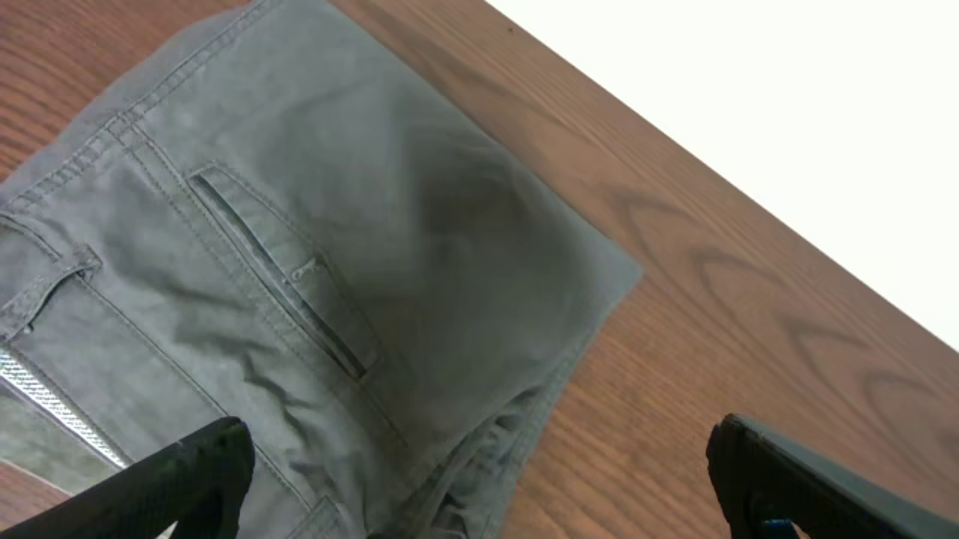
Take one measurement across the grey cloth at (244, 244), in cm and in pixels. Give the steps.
Real span: about 29.1 cm
Edges: (87, 110), (516, 477)
Span in pixels = sqrt((516 - 87)^2 + (477 - 110)^2) = 565 px
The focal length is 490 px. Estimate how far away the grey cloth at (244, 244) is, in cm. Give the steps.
Distance = focal length * real span / span in pixels = 490 * 29.1 / 565 = 25.2 cm
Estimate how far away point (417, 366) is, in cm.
25.4
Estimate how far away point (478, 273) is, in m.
0.279
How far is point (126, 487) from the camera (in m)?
0.064
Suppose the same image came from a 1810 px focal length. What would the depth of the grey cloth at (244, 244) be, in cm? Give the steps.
Distance = focal length * real span / span in pixels = 1810 * 29.1 / 565 = 93.2 cm
